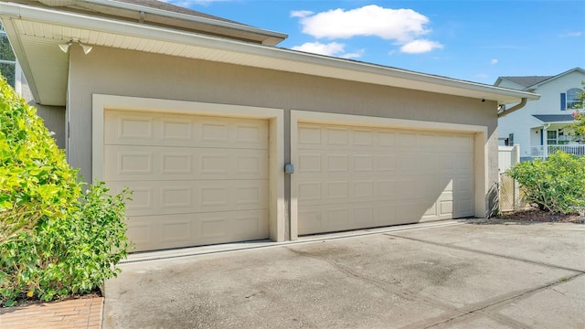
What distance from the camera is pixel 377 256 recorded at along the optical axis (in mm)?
5023

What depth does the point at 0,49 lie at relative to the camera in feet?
32.8

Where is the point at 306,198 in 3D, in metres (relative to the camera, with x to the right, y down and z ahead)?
(0.26, 0.63, 6.41)

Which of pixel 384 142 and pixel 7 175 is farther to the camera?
pixel 384 142

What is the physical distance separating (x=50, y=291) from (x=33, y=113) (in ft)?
5.53

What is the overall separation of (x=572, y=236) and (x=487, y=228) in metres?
1.38

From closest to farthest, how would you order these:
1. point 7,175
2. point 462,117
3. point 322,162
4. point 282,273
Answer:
point 7,175, point 282,273, point 322,162, point 462,117

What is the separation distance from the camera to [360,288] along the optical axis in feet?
12.3

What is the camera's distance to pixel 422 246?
564cm

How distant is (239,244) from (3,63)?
9511 mm

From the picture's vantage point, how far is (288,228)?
6012mm

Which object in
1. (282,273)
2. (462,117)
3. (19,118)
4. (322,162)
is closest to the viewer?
(19,118)

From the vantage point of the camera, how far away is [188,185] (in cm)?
541

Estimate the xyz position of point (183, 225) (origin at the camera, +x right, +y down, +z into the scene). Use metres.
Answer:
(-1.69, 0.94, 5.39)

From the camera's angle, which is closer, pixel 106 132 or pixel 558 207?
pixel 106 132

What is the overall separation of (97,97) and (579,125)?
20.3m

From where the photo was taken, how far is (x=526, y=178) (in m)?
8.69

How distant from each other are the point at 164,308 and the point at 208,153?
2.77 meters

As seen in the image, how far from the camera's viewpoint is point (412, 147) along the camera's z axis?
7.64m

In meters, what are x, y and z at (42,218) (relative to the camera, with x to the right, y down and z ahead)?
(-2.19, 0.48, 3.04)

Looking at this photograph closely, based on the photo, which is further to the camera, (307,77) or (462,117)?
(462,117)

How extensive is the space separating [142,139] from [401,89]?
5.05m

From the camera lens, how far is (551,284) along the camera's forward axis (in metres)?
3.79
